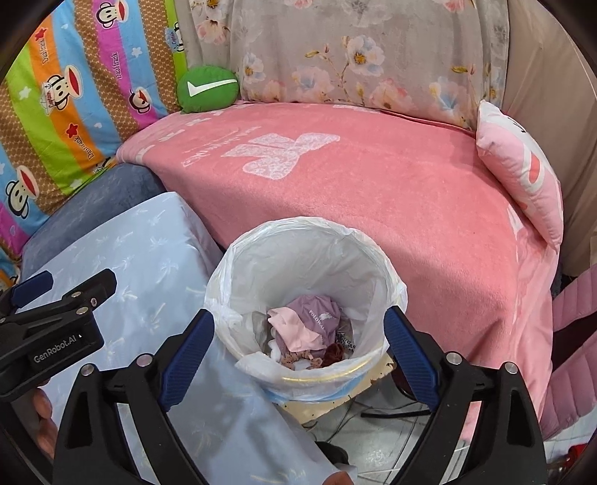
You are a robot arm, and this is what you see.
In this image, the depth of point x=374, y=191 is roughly 37.9 cm.
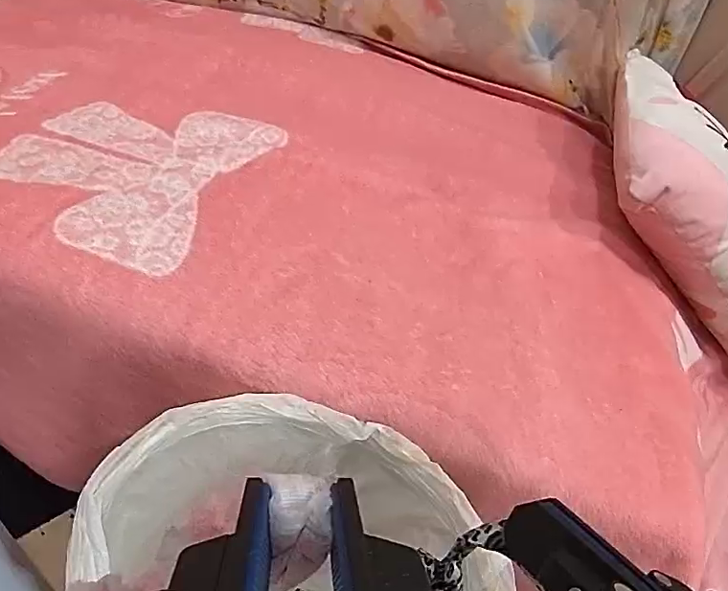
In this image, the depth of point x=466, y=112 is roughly 76.9 cm.
